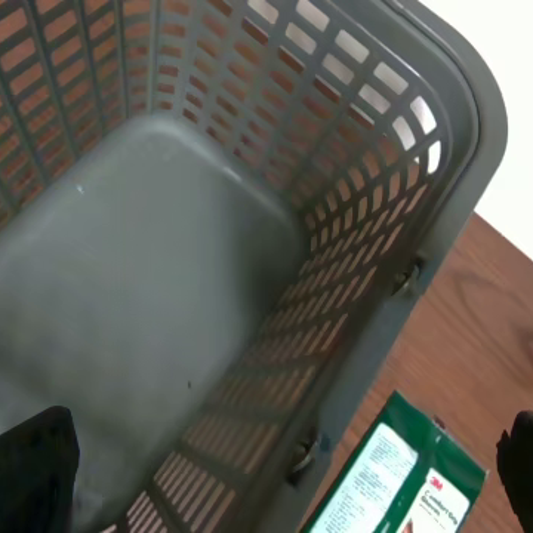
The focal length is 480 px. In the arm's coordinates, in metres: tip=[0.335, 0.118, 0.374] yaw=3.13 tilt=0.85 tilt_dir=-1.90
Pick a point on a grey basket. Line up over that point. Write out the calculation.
Grey basket: at (184, 302)
Where the gripper would land: (154, 435)
Gap right in the picture ≈ 0.016 m
Gap up in the picture ≈ 0.122 m
Picture right, in the arm's axes = (cos(yaw), sin(yaw)) = (cos(3.13), sin(3.13)) = (-1.000, 0.012)
Picture up, in the arm's axes = (-sin(yaw), cos(yaw)) = (-0.012, -1.000)
Move = gap right × picture right + gap up × picture up = 0.016 × (-1.000, 0.012) + 0.122 × (-0.012, -1.000) = (-0.017, -0.122) m
New position = tip + move = (0.335, 0.118) + (-0.017, -0.122) = (0.318, -0.004) m
Distance to move = √((-0.017)² + (-0.122)²) = 0.123 m
Lined up already (within 0.02 m)? 0.123 ≥ 0.02, so no
